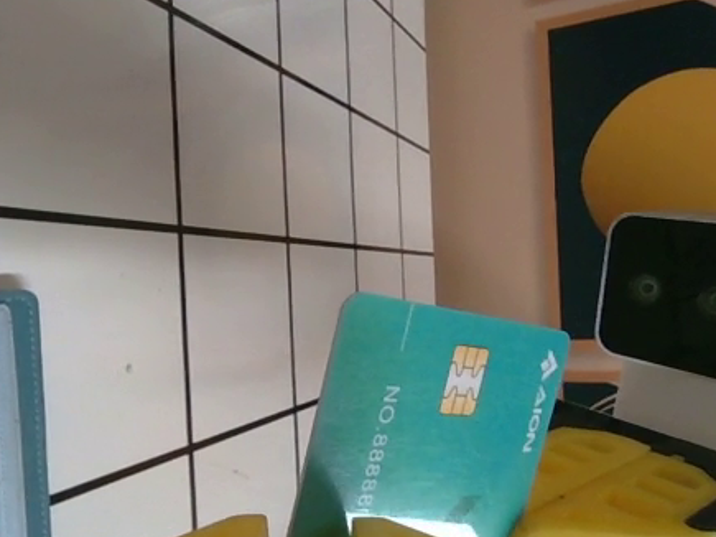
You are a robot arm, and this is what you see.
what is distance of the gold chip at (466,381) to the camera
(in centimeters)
10.5 centimeters
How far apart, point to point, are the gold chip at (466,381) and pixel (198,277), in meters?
0.217 meters
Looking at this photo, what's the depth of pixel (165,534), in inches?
10.5 inches
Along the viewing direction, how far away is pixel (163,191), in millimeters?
281 millimeters
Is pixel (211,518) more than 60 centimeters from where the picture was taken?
no
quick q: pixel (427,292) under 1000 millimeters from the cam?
yes
